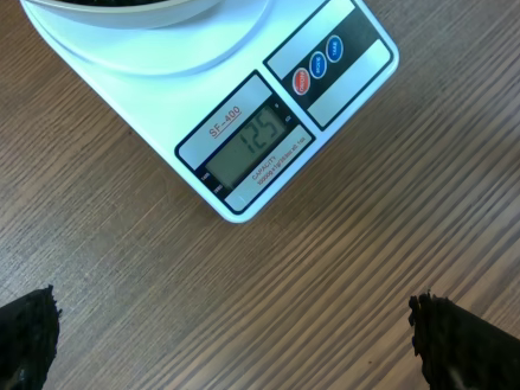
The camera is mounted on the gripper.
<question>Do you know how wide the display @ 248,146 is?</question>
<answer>2.0 cm</answer>
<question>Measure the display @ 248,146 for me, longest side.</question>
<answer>5.0 cm</answer>
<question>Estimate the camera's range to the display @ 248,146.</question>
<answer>22.7 cm</answer>
